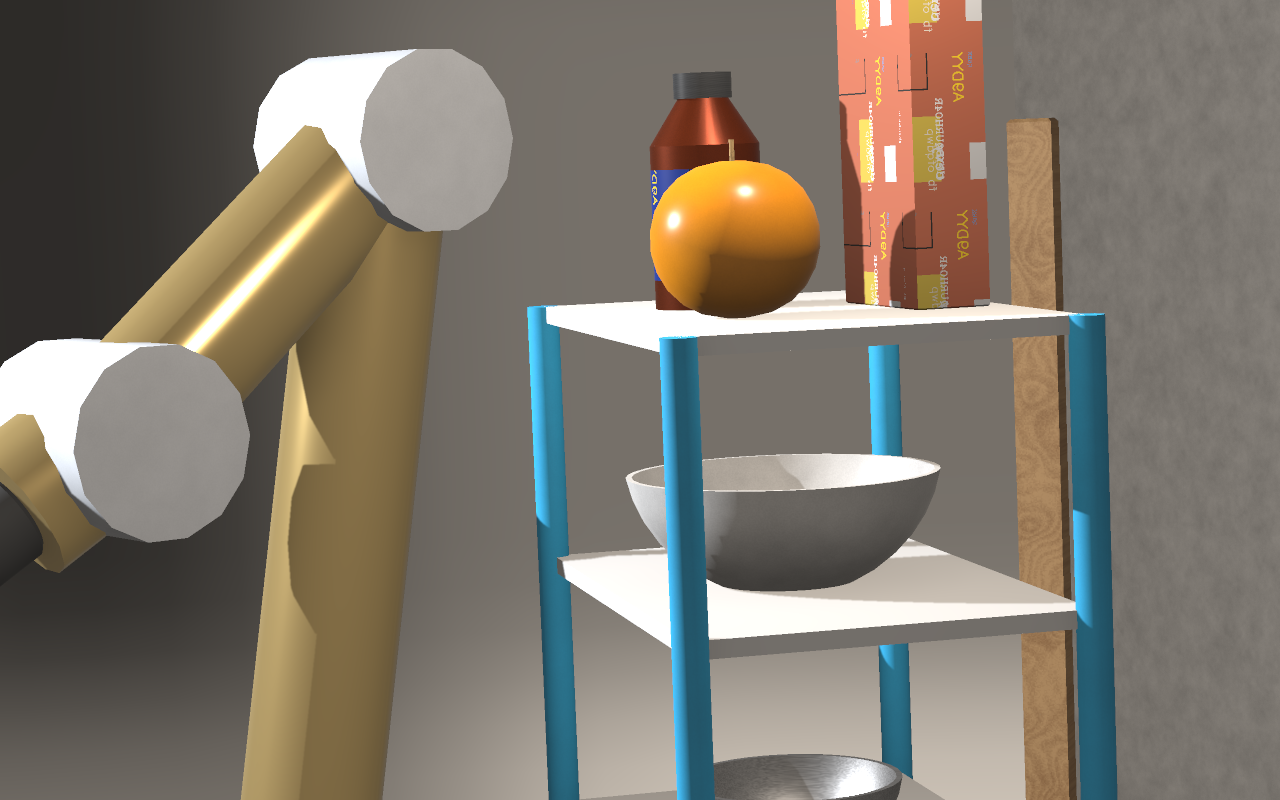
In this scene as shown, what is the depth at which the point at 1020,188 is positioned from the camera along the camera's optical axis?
337.4 cm

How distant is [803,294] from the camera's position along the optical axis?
1.583 meters

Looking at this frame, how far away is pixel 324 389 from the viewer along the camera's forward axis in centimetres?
170.5

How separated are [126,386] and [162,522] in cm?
7.8

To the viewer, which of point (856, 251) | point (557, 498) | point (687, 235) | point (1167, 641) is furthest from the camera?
point (1167, 641)

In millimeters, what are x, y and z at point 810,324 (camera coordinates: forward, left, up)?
(1330, -78, 35)

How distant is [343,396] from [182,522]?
0.506 ft

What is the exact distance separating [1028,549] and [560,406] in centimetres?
191.9

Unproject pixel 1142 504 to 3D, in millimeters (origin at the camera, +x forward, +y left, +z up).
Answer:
(6344, -1097, -228)

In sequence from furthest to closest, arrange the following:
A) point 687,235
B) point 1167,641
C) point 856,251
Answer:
point 1167,641 → point 856,251 → point 687,235

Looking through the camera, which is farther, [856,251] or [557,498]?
[557,498]

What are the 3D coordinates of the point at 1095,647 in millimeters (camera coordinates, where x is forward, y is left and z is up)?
(1328, -208, -113)

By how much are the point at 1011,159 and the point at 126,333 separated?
1.913 meters

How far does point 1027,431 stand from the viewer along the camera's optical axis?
339.9 centimetres

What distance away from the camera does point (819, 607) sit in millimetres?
1370

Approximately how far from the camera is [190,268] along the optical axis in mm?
1642

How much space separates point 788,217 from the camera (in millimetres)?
1368

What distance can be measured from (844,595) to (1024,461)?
2.032 meters

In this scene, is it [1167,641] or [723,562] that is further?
[1167,641]

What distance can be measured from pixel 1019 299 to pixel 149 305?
1.899 metres

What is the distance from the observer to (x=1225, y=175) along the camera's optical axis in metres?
5.999

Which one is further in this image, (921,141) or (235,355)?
(235,355)

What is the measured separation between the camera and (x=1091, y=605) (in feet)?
4.352
